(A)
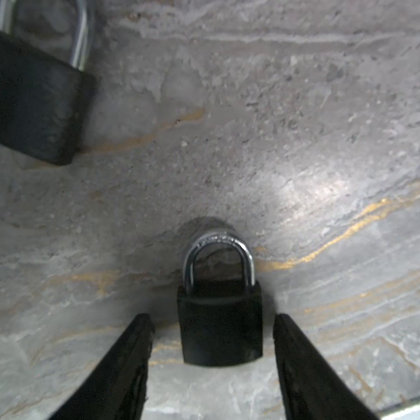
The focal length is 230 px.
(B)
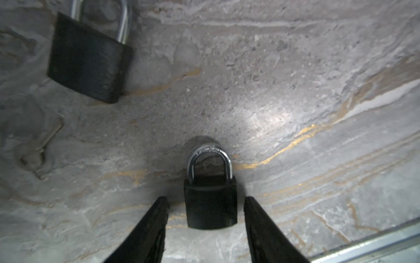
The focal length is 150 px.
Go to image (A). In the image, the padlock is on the left.
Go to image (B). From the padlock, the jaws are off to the right as seen in the photo.
